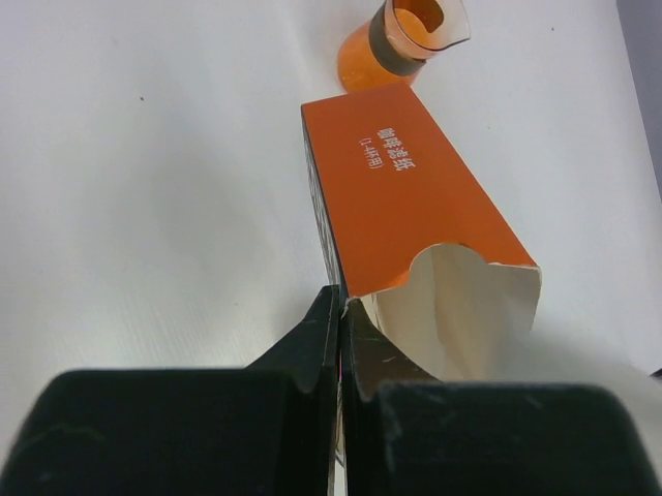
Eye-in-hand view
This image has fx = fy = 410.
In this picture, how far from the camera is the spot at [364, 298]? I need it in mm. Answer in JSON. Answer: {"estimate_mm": 122}
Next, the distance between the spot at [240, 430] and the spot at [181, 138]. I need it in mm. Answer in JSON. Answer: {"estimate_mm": 421}
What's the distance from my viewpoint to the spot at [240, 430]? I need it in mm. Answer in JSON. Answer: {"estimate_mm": 31}
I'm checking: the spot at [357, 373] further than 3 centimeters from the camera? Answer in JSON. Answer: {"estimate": true}
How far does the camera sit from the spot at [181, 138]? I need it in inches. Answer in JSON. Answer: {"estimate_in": 15.9}
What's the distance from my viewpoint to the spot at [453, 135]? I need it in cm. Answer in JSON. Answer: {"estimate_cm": 50.0}
